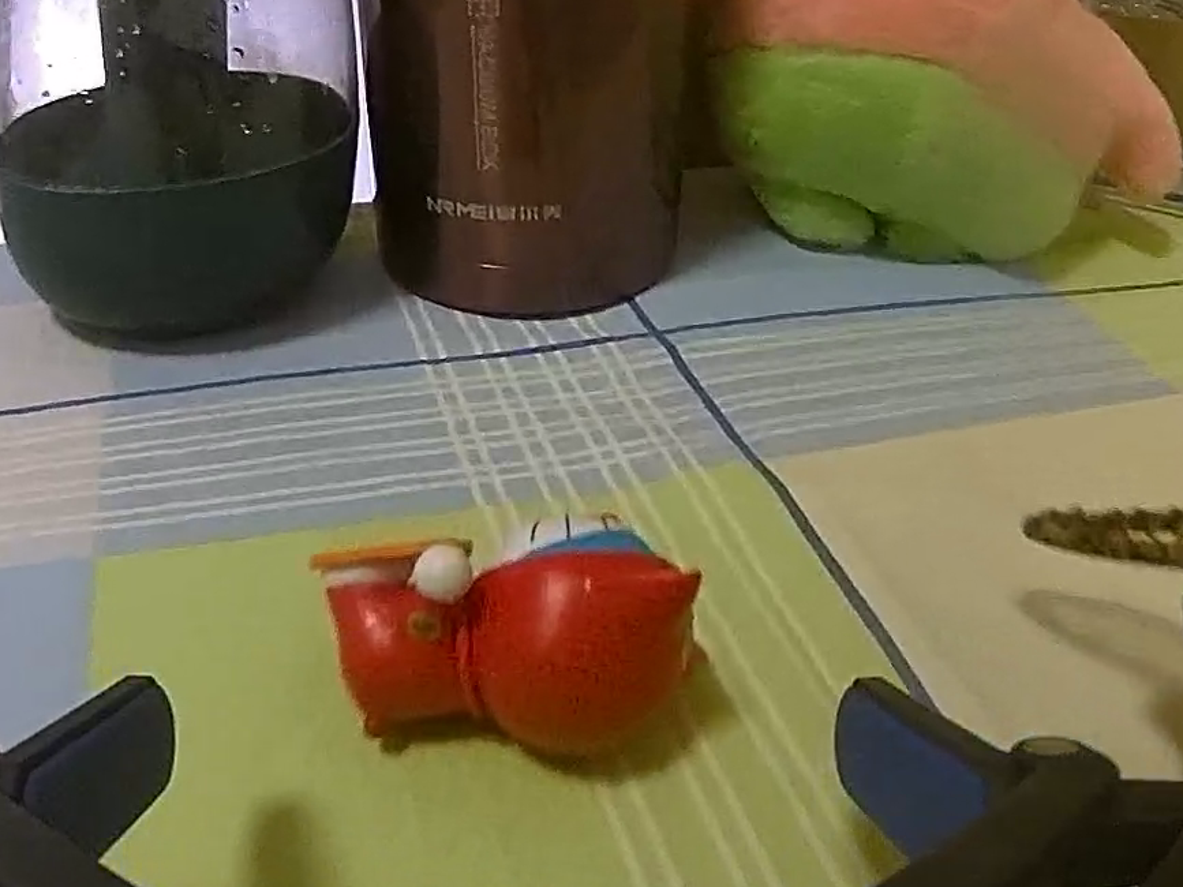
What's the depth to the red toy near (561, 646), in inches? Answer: 6.6 in
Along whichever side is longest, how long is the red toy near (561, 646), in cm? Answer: 6.3 cm
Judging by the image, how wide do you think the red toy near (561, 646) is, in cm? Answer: 3.6 cm
